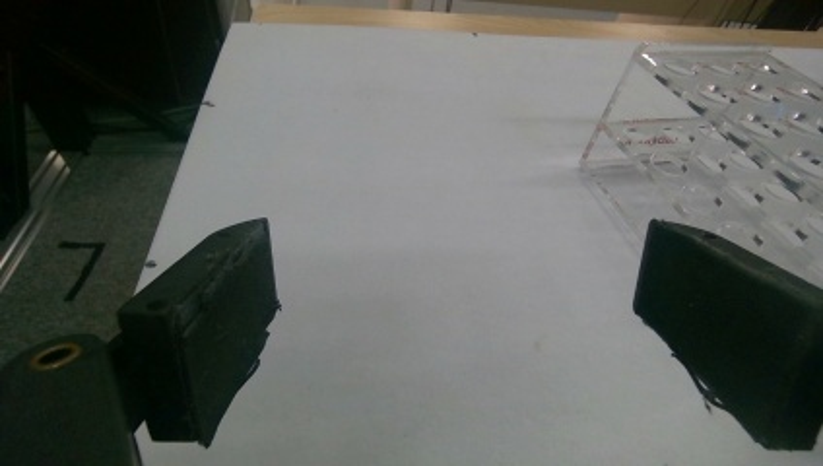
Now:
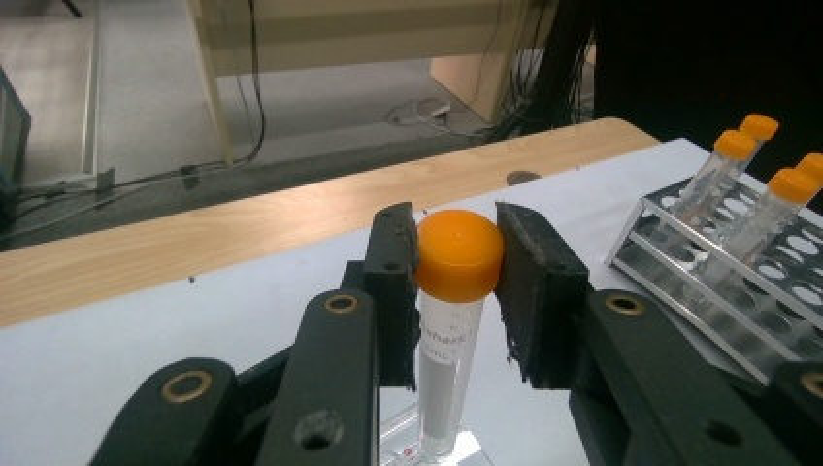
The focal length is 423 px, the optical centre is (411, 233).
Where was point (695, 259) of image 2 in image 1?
out of view
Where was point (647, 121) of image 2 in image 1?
out of view
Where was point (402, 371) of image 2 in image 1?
on the gripper
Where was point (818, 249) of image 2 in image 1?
out of view
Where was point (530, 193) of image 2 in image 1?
[784, 54]
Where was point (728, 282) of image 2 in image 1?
out of view
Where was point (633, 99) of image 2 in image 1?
out of view
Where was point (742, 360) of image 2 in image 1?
out of view
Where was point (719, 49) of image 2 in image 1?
out of view
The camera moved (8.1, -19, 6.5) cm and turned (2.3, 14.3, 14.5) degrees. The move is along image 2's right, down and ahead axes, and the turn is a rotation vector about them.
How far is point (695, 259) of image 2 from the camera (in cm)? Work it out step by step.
In image 1: out of view, so can't triangulate
Estimated depth ~ 30.7 cm
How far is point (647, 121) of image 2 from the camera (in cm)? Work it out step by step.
In image 1: out of view, so can't triangulate
Estimated depth ~ 127.6 cm
